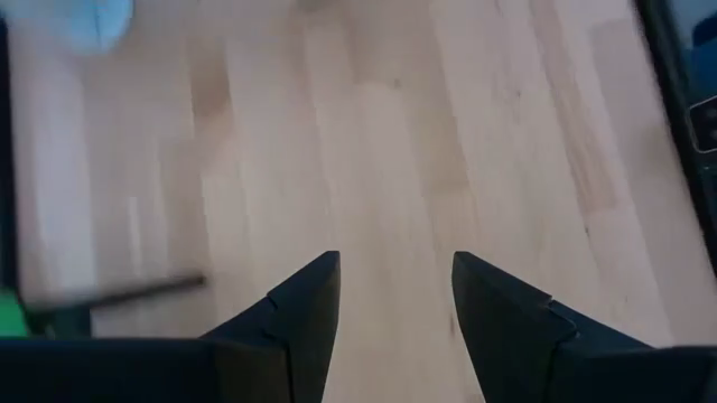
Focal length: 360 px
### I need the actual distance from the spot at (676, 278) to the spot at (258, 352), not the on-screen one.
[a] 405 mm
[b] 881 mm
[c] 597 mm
[a]

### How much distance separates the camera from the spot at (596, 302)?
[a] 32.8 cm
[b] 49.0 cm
[a]

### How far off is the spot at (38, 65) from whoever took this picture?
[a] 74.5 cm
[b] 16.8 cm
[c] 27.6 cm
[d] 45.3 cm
[d]

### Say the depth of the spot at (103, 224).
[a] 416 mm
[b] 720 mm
[a]

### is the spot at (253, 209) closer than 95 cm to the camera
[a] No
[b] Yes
[b]

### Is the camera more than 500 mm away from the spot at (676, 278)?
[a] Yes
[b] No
[b]

